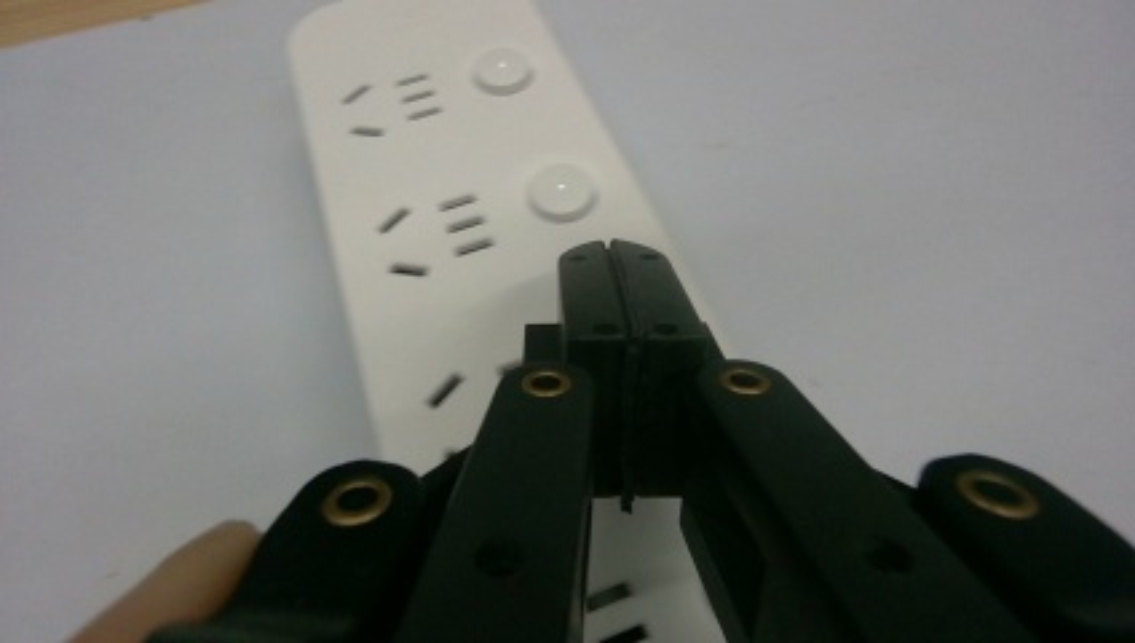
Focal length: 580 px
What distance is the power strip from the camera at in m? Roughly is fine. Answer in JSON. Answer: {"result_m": 0.14}
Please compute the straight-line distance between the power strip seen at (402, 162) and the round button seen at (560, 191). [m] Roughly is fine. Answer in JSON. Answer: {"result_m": 0.04}
